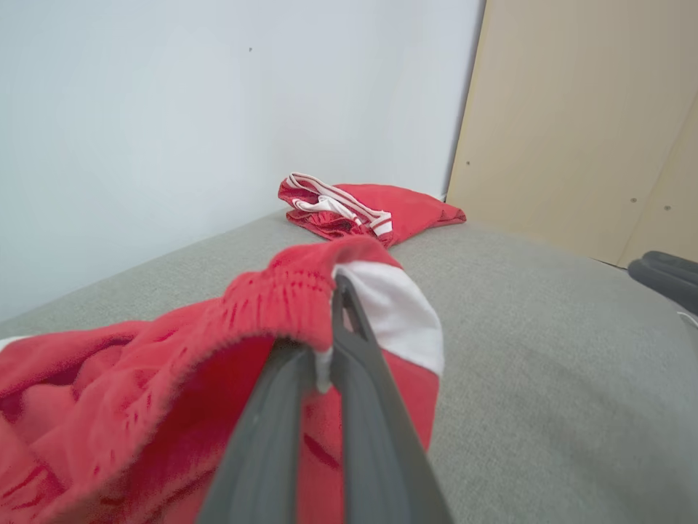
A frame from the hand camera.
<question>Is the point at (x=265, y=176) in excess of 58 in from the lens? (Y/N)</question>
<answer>N.</answer>
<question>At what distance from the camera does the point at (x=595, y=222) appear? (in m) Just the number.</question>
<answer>0.988</answer>
